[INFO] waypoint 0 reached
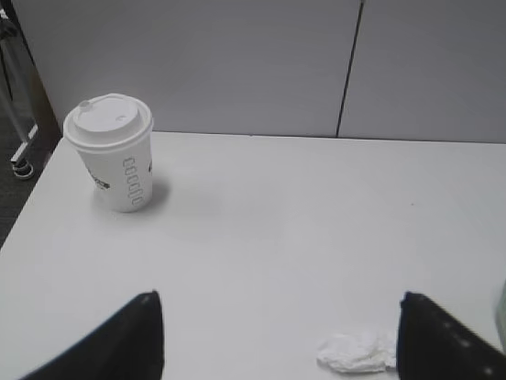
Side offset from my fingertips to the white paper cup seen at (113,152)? left 16.0cm
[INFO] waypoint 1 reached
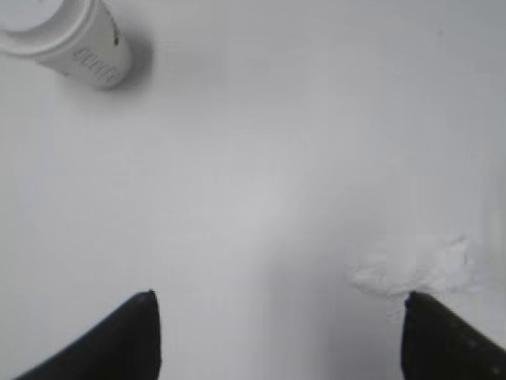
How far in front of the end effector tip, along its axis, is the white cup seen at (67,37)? about 21.1cm
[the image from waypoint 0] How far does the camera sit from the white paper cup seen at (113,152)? about 44.3cm
